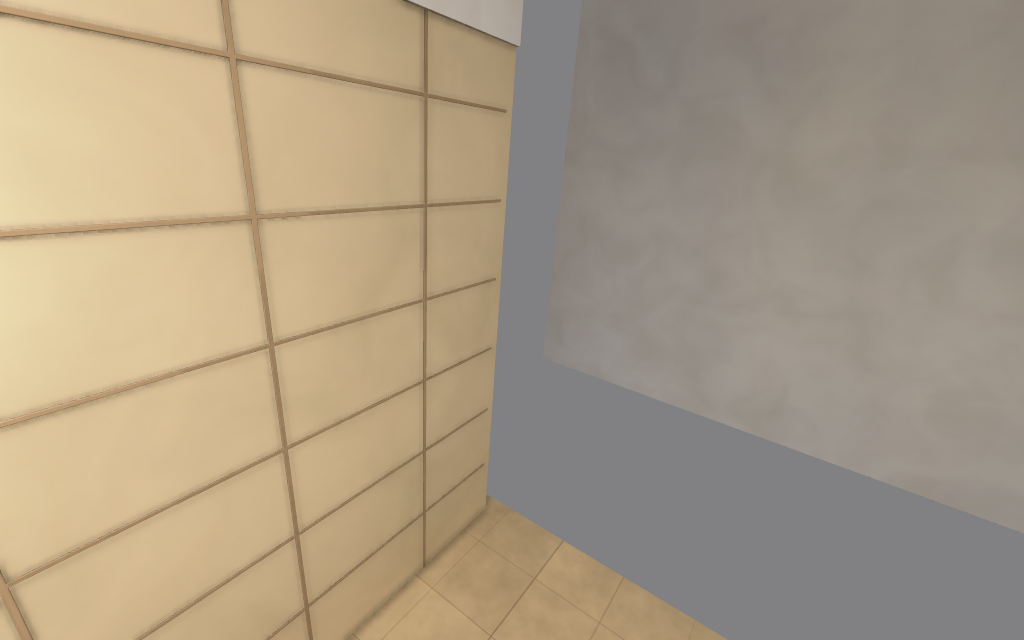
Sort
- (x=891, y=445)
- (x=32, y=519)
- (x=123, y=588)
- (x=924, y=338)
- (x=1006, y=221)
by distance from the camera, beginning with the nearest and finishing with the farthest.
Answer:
(x=32, y=519)
(x=123, y=588)
(x=1006, y=221)
(x=924, y=338)
(x=891, y=445)

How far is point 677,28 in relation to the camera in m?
2.627

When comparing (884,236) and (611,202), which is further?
(611,202)

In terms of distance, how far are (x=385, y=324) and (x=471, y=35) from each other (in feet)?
2.941

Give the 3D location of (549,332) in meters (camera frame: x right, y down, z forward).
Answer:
(0.322, 0.107, 3.737)

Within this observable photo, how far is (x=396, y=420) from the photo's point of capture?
147.2cm

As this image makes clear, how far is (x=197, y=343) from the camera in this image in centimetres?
90.8

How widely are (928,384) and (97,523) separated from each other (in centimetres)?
342.7

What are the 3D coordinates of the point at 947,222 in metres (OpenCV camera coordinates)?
(2.167, -0.485, 2.169)

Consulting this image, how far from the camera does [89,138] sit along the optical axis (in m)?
0.700

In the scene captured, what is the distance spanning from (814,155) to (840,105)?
10.00 inches

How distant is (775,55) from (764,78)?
11.4 cm

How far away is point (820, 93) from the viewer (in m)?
2.323

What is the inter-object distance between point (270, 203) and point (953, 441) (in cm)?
337.8

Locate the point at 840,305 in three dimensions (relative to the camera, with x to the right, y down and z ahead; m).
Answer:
(1.889, -0.083, 2.506)

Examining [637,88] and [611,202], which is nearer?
[637,88]

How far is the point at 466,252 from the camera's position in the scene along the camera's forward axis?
1.537 metres

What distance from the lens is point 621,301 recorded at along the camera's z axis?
3.282m

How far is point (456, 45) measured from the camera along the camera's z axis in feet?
4.120

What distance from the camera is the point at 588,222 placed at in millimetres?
3275

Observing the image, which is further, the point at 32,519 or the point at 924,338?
the point at 924,338

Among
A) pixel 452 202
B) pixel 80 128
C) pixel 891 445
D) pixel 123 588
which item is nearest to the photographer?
pixel 80 128

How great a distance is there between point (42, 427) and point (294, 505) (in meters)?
0.608
